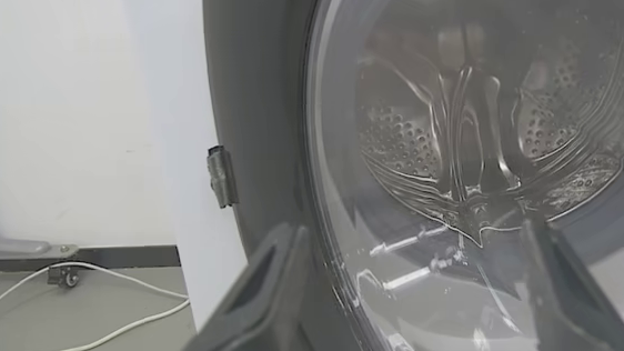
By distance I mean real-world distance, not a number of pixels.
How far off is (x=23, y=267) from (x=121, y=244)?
0.671ft

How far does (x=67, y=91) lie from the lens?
3.667 ft

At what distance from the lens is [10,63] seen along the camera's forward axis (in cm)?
111.0

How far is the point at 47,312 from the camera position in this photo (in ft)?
3.737

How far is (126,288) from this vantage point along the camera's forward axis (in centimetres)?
118.0

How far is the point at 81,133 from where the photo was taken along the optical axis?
45.20 inches

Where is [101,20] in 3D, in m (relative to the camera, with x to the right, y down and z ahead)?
(-0.357, -0.267, 1.053)

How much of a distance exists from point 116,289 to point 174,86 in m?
0.845

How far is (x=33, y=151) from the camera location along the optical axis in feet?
3.865

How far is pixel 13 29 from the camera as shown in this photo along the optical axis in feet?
3.552

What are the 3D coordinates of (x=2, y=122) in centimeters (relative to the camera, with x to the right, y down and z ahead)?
(-57.2, -9.7, 116.1)

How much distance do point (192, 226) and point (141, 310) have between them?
683 mm

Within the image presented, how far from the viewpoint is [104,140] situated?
1148mm

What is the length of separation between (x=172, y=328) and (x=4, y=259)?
1.448 feet

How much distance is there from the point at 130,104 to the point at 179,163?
0.683m

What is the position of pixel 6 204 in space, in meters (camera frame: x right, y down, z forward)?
(-0.606, 0.062, 1.234)

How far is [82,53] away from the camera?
1.082 meters
